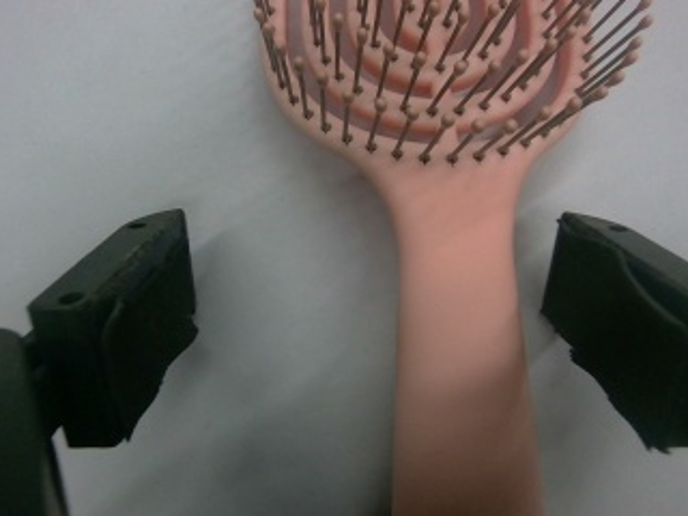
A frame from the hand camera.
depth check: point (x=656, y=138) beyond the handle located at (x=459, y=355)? Yes
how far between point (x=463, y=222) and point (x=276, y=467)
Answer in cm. ~7.9 cm
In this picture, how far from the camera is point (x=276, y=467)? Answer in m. ~0.121 m
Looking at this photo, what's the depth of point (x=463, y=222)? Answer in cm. ~9.5 cm
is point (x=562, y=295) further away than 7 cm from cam Yes
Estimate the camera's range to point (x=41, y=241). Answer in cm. ~12.6 cm
